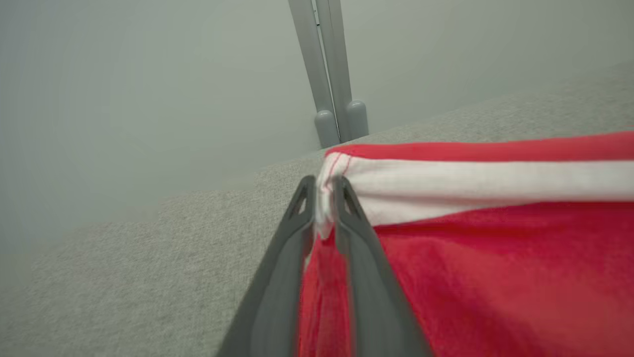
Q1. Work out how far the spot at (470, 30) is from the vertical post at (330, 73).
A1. About 257 millimetres.

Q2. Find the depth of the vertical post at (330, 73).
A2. About 427 millimetres.

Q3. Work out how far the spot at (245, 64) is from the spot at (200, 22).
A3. About 84 millimetres.

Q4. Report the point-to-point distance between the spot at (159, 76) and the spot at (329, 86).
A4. About 284 millimetres.

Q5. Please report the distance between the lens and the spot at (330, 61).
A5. About 413 millimetres.

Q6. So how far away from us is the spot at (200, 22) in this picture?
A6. About 340 millimetres.

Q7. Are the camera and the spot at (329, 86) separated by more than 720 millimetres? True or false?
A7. False.

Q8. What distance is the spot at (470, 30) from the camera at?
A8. About 410 millimetres.

